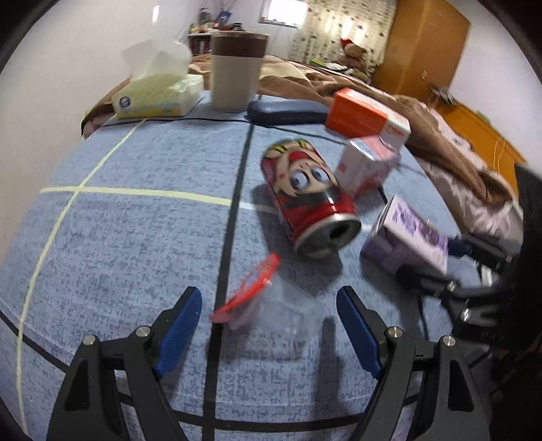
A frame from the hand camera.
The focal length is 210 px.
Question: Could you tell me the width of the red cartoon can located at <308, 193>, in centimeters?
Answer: Approximately 4.4 cm.

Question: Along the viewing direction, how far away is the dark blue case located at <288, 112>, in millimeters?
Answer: Approximately 262 mm.

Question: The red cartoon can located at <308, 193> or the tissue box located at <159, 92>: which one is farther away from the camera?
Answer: The tissue box.

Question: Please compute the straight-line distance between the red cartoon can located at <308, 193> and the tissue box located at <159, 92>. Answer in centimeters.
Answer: Approximately 26.7 cm.

